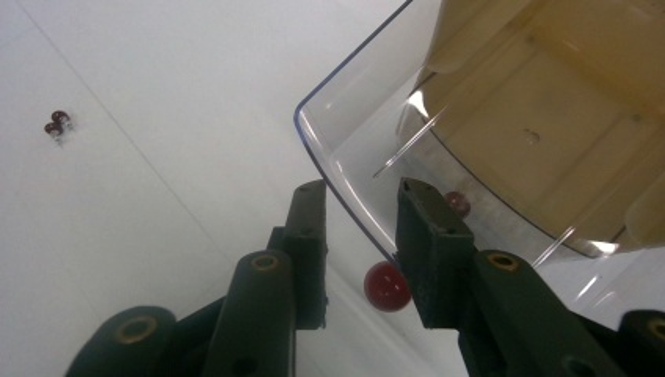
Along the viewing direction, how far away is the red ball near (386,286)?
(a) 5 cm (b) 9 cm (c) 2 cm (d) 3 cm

(b) 9 cm

